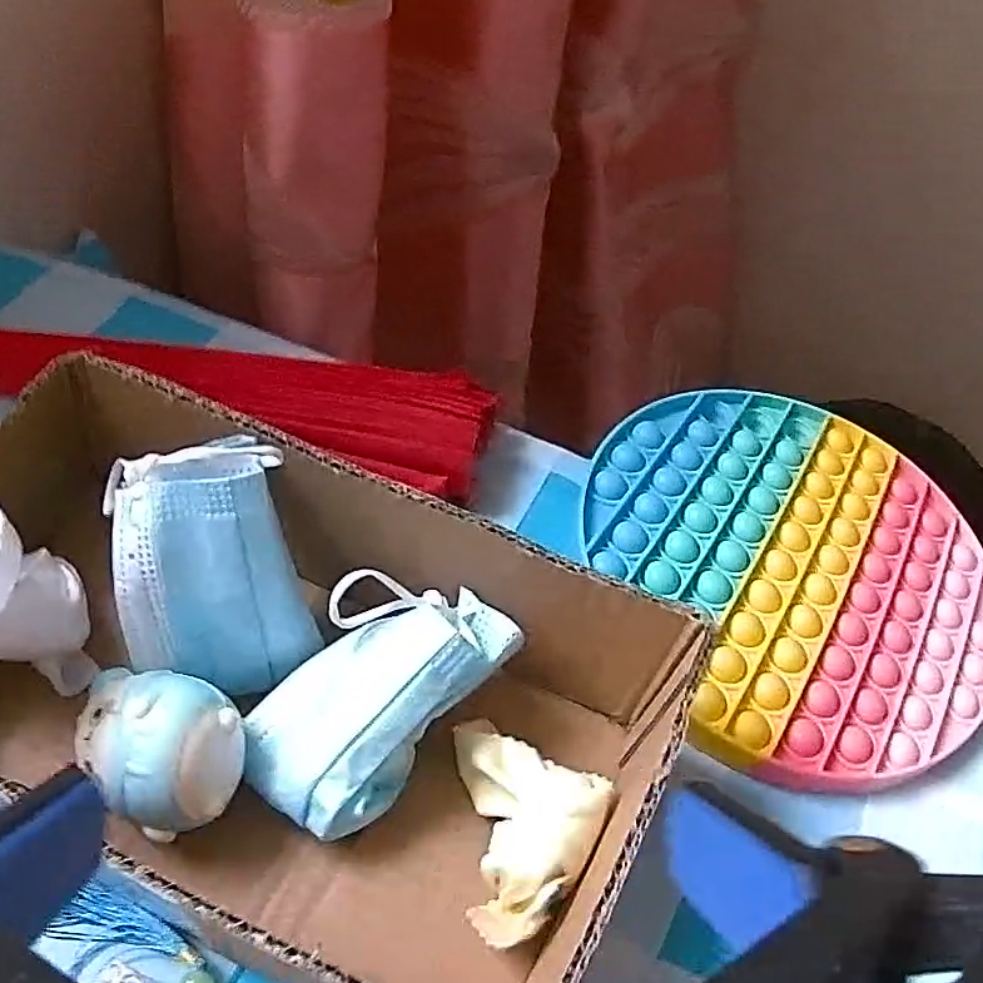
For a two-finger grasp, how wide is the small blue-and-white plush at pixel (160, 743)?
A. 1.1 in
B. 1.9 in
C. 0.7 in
B. 1.9 in
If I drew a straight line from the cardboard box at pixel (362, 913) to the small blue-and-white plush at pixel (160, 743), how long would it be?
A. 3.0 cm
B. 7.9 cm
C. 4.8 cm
B. 7.9 cm
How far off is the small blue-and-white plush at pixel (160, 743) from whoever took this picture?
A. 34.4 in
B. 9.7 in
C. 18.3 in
B. 9.7 in
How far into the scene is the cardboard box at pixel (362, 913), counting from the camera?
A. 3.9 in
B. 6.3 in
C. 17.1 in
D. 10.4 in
D. 10.4 in
